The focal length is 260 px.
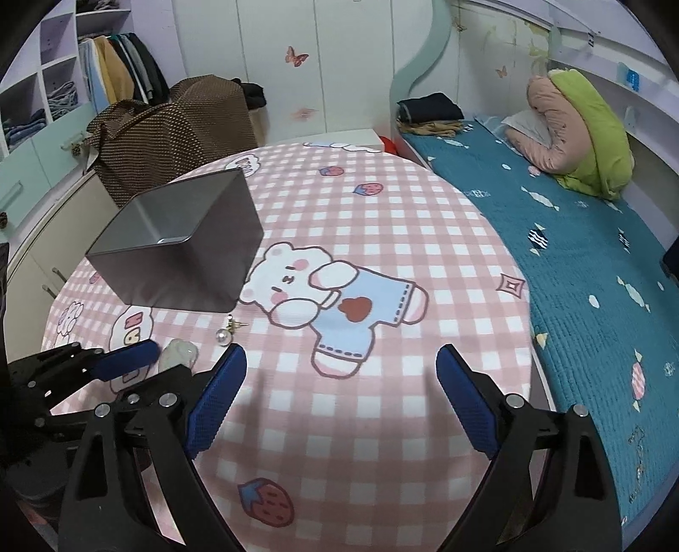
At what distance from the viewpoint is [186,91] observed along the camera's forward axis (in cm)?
61.7

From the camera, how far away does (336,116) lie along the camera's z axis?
128.0cm

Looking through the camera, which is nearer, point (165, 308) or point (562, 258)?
point (165, 308)

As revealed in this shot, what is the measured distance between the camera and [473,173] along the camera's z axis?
83.6cm

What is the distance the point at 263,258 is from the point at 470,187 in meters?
0.805

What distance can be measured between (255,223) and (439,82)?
59.53 inches

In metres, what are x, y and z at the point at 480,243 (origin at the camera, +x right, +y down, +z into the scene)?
(0.118, -0.028, 0.197)

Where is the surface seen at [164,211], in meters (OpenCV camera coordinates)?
(-0.181, -0.067, 0.221)

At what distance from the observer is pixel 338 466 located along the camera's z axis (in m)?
0.104

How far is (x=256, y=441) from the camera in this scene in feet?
0.379

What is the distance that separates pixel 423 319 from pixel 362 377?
0.173ft

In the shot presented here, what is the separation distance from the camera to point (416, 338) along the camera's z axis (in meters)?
0.149

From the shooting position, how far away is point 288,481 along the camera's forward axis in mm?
100

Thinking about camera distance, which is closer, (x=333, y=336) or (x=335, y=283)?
(x=333, y=336)

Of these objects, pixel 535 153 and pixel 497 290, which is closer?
pixel 497 290

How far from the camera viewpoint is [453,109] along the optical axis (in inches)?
40.00

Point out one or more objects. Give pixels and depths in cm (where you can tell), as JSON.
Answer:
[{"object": "bed", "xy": [573, 263]}, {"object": "brown dotted bag", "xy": [178, 132], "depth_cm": 59.1}, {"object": "cartoon bear", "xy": [327, 297], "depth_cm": 17.7}, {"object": "round counter", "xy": [382, 238], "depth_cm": 21.2}]

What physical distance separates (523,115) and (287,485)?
1.545 m
